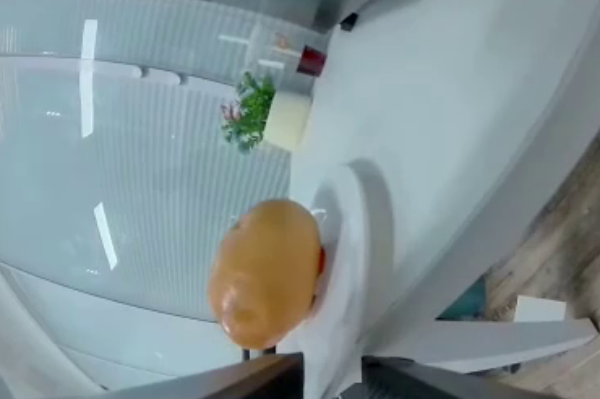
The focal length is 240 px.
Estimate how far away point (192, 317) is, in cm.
110.1
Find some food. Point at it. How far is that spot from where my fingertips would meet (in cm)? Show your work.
Where the fingertips would meet: at (313, 349), depth ≈ 10.7 cm
Food: at (268, 258), depth ≈ 12.1 cm
Ahead = object depth - fingertip depth = 12.1 - 10.7 = 1.4 cm
Right of the fingertips ≈ -2.4 cm
Down from the fingertips ≈ -4.1 cm
Distance = sqrt(ahead^2 + right^2 + down^2) = sqrt(1.4^2 + (-2.4)^2 + (-4.1)^2) = 5.0 cm
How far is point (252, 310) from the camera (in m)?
0.12
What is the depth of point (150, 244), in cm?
79.0
